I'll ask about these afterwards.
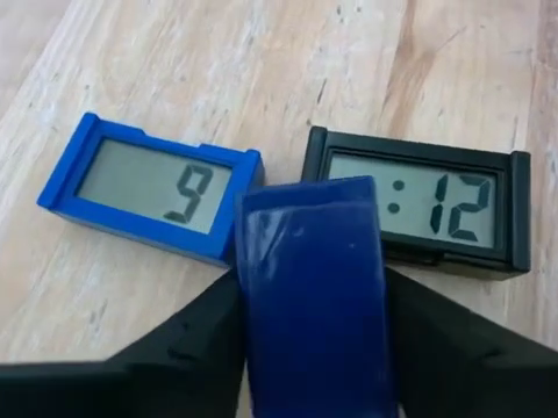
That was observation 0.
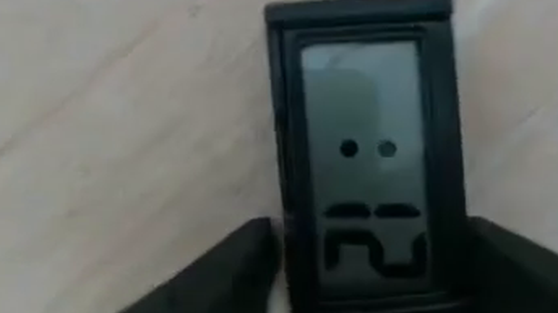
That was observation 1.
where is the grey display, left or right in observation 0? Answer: Left
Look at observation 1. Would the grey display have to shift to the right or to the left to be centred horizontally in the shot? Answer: Left
